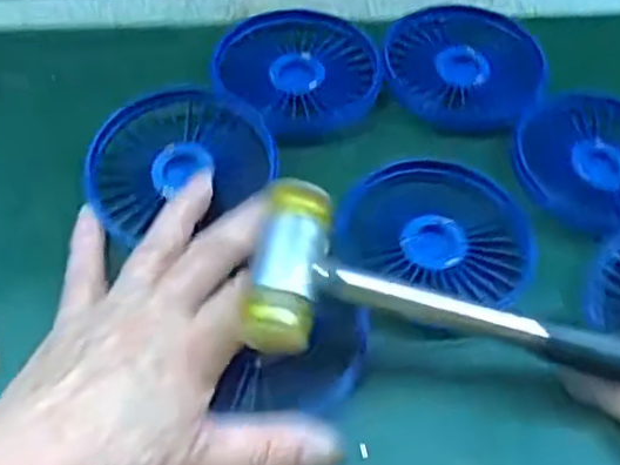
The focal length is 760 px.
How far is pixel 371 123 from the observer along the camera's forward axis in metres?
0.387

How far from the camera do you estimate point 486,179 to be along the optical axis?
36.6 cm

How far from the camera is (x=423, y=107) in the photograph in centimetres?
39.3

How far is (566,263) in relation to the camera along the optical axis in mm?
340

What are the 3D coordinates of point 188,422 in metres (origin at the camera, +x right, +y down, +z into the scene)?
(-0.043, 0.068, 0.271)

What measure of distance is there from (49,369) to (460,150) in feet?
0.707

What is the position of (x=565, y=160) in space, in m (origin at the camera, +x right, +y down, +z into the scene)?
(0.126, -0.036, 0.376)

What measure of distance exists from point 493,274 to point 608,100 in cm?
12.9

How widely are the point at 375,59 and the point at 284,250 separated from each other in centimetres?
17.6

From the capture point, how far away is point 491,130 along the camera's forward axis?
384 mm

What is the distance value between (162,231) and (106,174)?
0.168 feet

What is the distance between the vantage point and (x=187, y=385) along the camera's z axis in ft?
0.906

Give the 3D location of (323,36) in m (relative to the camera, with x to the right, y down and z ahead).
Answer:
(0.007, -0.106, 0.415)

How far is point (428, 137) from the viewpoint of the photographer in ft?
1.255

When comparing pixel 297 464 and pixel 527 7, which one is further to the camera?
pixel 527 7

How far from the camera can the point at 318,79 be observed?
401mm

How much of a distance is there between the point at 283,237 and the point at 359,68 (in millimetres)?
165

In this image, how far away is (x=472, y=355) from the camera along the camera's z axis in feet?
1.042

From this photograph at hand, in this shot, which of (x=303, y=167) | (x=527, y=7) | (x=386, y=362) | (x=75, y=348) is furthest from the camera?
(x=527, y=7)

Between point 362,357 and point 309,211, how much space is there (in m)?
0.075

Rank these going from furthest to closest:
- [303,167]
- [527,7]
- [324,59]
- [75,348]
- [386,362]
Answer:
[527,7] > [324,59] > [303,167] > [386,362] > [75,348]

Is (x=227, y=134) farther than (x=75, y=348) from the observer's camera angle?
Yes

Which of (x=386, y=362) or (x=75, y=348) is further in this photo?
(x=386, y=362)
